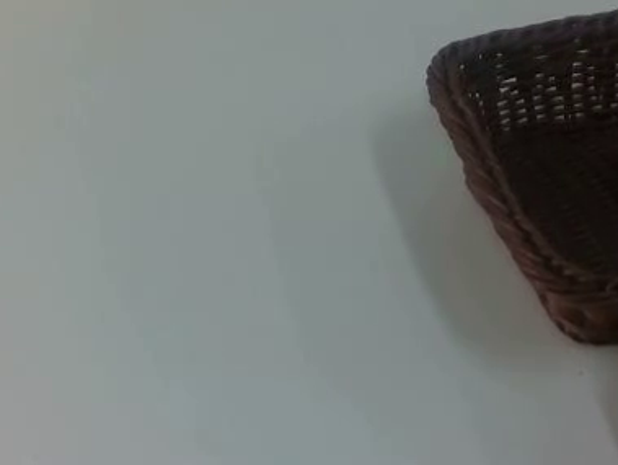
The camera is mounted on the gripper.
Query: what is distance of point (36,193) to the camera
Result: It's about 22.3 in away.
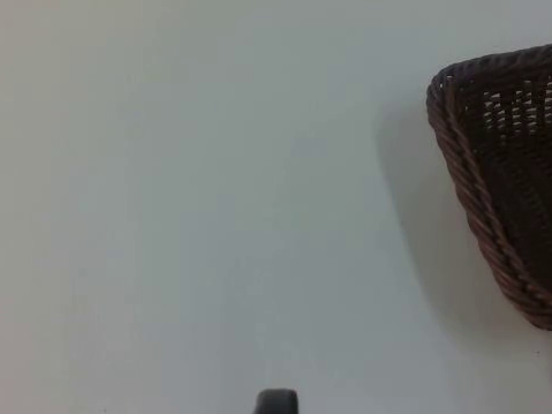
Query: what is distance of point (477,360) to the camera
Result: It's about 16.5 in away.
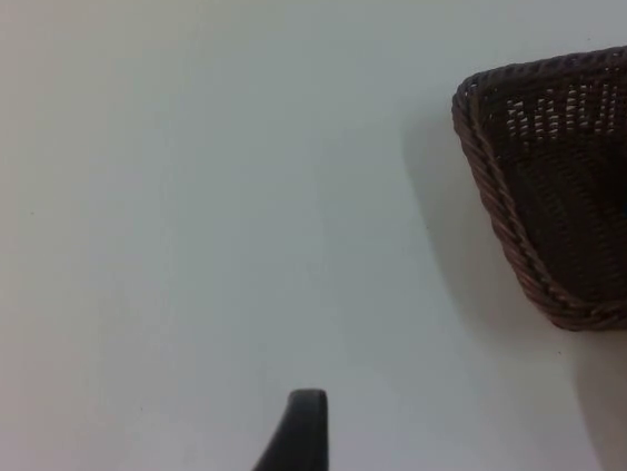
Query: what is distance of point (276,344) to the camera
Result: It's about 16.9 in away.
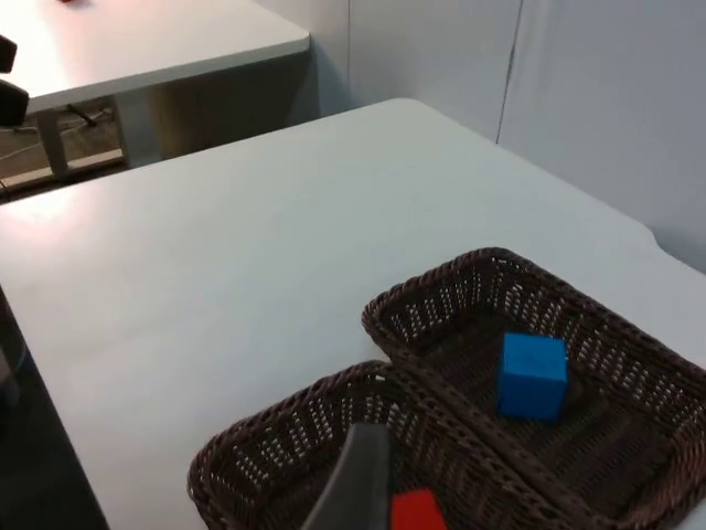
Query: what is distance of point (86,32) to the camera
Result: It's about 51.6 in away.
